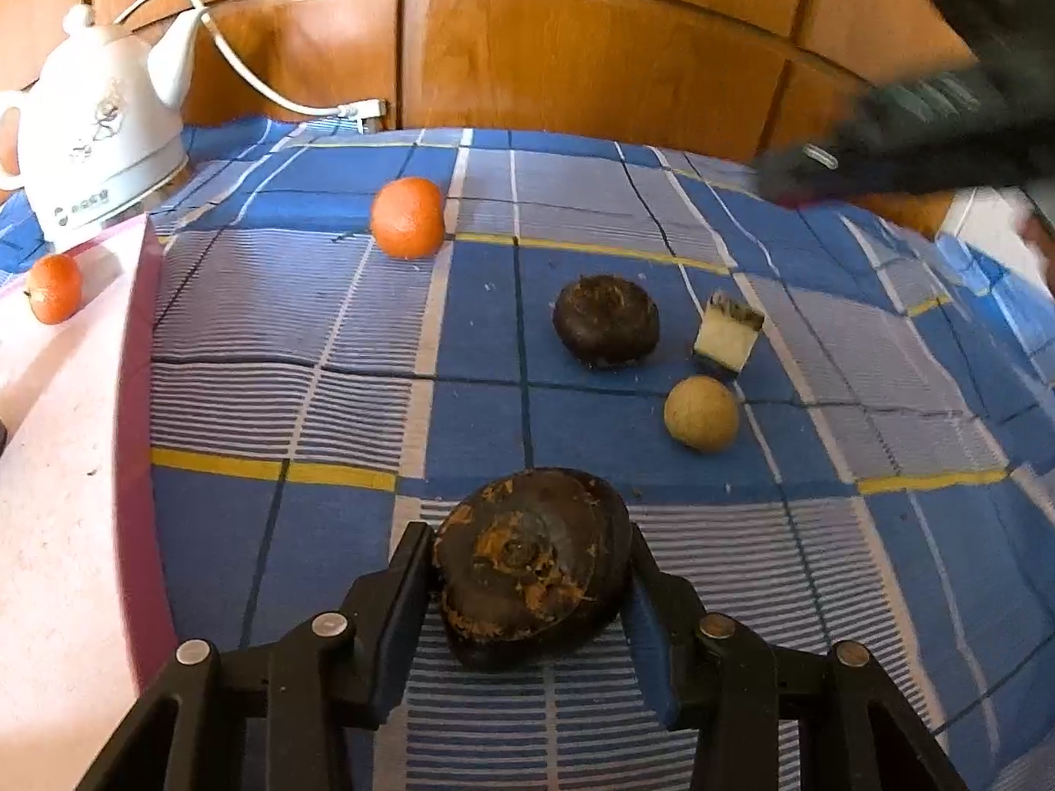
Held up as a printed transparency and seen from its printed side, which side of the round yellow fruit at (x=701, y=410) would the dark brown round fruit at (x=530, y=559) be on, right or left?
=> Left.
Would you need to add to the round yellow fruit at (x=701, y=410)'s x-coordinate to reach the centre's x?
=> No.
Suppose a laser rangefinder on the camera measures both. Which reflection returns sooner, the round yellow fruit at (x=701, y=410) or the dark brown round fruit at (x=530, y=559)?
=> The dark brown round fruit.
